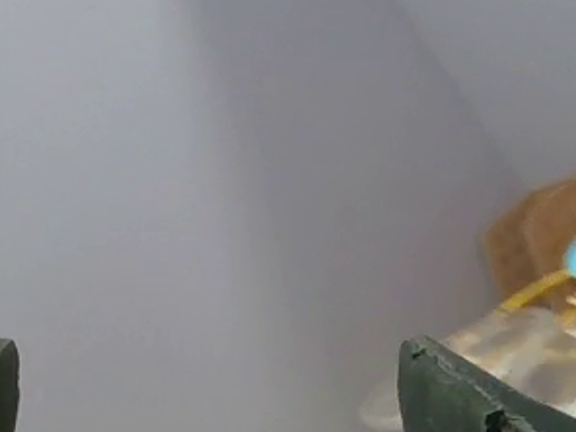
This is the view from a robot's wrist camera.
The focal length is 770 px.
Prompt: Is the separation between point (292, 63) and the camera under 50cm? Answer in JSON.
Response: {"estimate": false}

Prompt: need distance point (265, 322) to point (294, 49)
Give it in cm. Answer in JSON.
Response: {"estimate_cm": 29.1}

Prompt: Depth reading at point (187, 396)? Give it in cm. Answer in JSON.
Response: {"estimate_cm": 72.0}

Prompt: quick check: point (294, 49) or point (10, 405) closer to cam? Answer in JSON.
Response: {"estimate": "point (10, 405)"}

Prompt: Camera-to-point (304, 49) range? Give it in cm. Answer in JSON.
Response: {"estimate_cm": 83.2}

Prompt: Please give distance of point (292, 63) from point (187, 396). Give it in cm. Answer in JSON.
Response: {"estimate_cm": 36.3}

Prompt: Compute the depth of point (265, 322) in camera coordinates. Give it in cm. Answer in JSON.
Response: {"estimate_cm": 75.8}

Prompt: how far away is point (304, 49) from point (10, 405)
Give it in cm. Answer in JSON.
Response: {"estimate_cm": 73.1}

